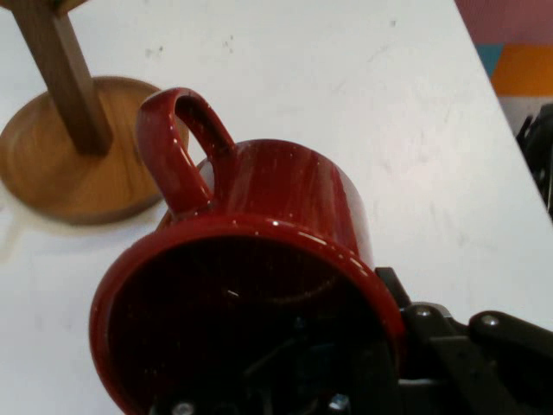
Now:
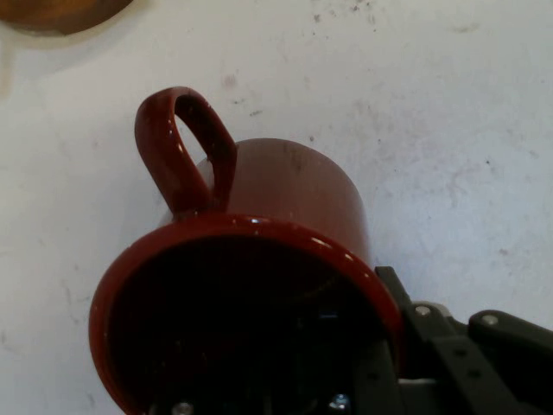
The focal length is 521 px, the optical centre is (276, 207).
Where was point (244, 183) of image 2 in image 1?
moved
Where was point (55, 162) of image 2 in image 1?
[25, 337]
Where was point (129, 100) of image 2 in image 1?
hidden
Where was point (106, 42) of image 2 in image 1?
[107, 242]
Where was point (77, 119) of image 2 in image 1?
[59, 302]
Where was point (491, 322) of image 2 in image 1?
on the gripper
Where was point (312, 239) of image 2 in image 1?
moved
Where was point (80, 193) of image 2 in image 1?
[39, 372]
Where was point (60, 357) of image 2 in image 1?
out of view
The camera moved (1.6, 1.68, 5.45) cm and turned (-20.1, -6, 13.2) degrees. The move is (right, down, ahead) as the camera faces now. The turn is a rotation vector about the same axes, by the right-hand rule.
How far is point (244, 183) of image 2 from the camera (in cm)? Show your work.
Match in image 1: it moved, so can't triangulate
Depth ≈ 14.6 cm
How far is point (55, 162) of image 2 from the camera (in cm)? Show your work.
Match in image 1: (25, 337)
Lens distortion: small
Without the rotation = (25, 337) rotated by (20.1, 6, -13.2) degrees = (110, 195)
Disparity in x = 110 − 55 = 55 px
Pixels from centre = 110 − 276 = -166 px
Depth = (focal length × move right − pixels from centre × move ahead) ÷ disparity = (521 × 1.6 − (-166) × 5.45) ÷ 55 = (833.6 − (-904.7)) ÷ 55 = 1738.3 ÷ 55 = 31.6 cm
